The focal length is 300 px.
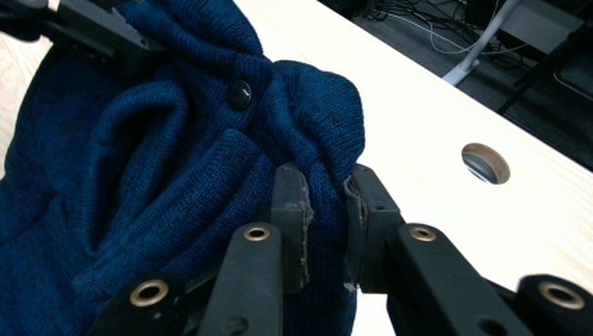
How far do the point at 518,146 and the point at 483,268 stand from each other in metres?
0.17

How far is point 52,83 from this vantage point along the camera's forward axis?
0.12 metres

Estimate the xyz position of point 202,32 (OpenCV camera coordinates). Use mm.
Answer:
(-37, -54, 120)

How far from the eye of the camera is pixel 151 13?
10.8 cm

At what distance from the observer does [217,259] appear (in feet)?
0.32

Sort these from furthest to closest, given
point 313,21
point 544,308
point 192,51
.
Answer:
point 313,21, point 192,51, point 544,308

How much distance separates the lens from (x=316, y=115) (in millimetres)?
95

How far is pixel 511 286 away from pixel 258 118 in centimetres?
24.4

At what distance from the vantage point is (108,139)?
0.11 meters

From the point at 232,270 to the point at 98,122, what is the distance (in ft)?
0.28

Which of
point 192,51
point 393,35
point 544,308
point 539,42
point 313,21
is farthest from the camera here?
point 393,35

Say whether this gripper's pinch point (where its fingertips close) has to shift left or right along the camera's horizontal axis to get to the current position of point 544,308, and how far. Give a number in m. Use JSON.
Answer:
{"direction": "right", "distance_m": 0.035}

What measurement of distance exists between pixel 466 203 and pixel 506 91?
1669 mm

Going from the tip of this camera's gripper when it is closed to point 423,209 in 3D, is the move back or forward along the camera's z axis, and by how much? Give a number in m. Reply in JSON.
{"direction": "forward", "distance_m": 0.147}

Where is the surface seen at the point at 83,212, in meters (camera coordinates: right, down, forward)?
(-0.078, 0.016, 0.111)

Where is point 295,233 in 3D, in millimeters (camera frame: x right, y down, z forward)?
(0, 17, 79)

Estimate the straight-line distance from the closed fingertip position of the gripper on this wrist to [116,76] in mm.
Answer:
88

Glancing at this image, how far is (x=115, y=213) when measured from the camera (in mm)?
116

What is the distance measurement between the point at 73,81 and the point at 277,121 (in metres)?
0.09

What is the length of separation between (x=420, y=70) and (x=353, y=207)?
349 millimetres

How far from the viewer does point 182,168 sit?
0.370 feet

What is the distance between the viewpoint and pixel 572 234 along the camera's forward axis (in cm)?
27.2

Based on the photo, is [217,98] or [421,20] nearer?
[217,98]

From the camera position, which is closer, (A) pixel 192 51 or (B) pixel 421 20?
(A) pixel 192 51

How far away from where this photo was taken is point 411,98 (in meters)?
0.34

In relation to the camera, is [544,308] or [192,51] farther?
[192,51]

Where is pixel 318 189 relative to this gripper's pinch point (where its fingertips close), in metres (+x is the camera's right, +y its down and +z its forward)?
(-0.002, -0.002, -0.019)
